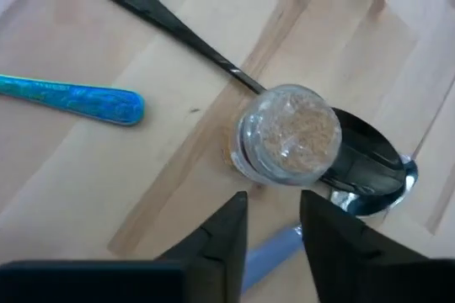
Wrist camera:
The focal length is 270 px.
Figure out the three-component gripper-frame offset to the blue-handled utensil at (63, 94).
0.094 metres to the left / 0.039 metres up / 0.027 metres forward
Along the gripper's forward direction, how far do the fingertips have left to the dark spoon at (366, 164)?
0.042 metres
Which way to the dark spoon at (366, 164) from the tool tip, left or right?
Right
